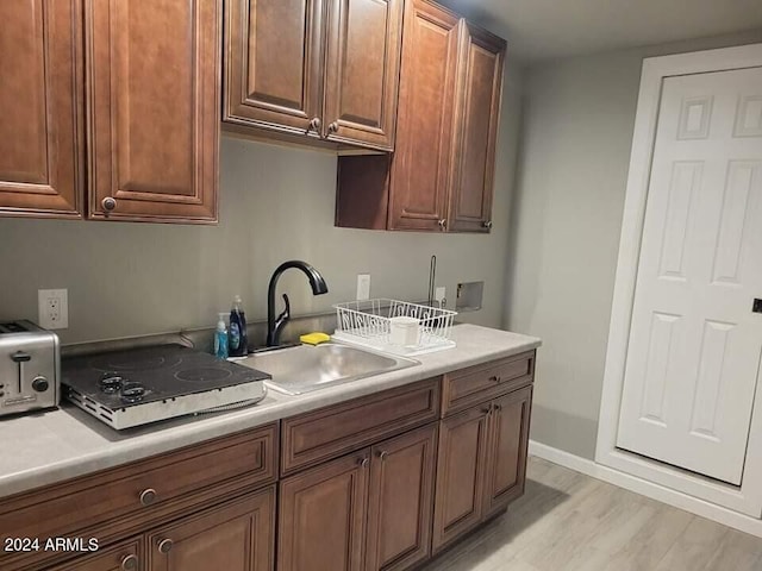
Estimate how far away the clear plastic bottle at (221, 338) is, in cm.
189.8
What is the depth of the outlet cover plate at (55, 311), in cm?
161.2
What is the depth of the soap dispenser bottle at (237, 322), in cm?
192.0
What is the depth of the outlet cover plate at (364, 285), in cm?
257.8
